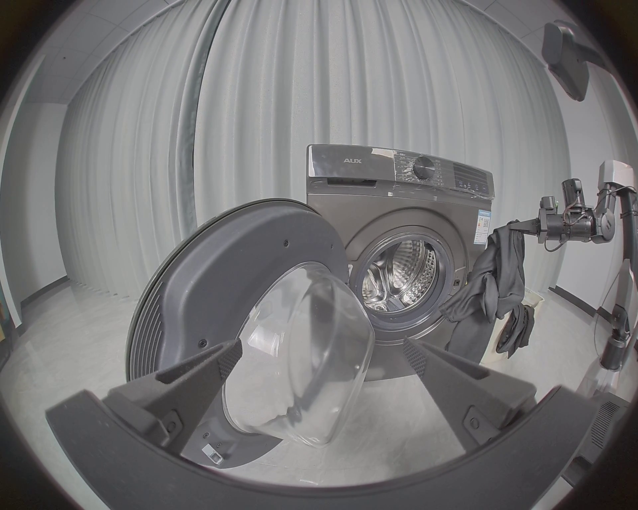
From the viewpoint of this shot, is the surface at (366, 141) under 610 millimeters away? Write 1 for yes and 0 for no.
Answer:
0
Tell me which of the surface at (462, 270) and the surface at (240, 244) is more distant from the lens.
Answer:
The surface at (462, 270)
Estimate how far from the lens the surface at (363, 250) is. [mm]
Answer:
461 millimeters
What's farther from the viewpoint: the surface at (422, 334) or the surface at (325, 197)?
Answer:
The surface at (422, 334)
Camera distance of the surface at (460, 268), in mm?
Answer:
468 millimeters
